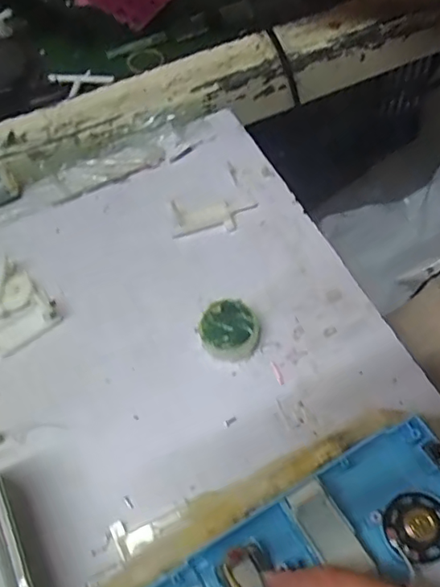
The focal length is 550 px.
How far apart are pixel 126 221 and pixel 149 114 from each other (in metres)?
0.093

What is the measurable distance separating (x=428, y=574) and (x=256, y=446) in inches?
3.97

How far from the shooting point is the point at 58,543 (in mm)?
268

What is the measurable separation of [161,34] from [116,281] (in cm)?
24.1

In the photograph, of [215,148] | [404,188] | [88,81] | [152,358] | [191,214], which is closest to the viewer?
[152,358]

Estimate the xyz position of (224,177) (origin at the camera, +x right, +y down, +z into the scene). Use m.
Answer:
(0.003, -0.080, 0.387)

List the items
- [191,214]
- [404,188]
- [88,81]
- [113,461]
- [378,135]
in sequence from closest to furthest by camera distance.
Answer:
[113,461] → [191,214] → [88,81] → [404,188] → [378,135]

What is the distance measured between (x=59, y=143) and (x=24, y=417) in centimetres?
20.6

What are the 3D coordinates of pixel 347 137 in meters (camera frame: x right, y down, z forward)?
(0.244, -0.298, 1.071)

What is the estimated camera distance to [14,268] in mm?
356

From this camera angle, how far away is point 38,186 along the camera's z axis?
40.3 cm

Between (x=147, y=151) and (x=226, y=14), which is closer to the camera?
(x=147, y=151)

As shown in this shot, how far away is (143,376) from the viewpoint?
31.2 centimetres

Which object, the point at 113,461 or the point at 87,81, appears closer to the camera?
the point at 113,461

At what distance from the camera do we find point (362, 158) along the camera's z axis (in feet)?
3.672

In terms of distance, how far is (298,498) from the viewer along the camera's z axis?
219 mm

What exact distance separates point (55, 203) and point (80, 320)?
10.1cm

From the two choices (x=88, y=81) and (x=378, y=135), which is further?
(x=378, y=135)

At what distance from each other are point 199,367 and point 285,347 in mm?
51

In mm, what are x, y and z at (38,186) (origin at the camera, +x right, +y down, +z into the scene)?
(-131, -76, 403)

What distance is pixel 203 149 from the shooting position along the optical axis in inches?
16.13

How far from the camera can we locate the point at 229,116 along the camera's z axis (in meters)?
0.426

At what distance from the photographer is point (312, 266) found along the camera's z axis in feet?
1.127
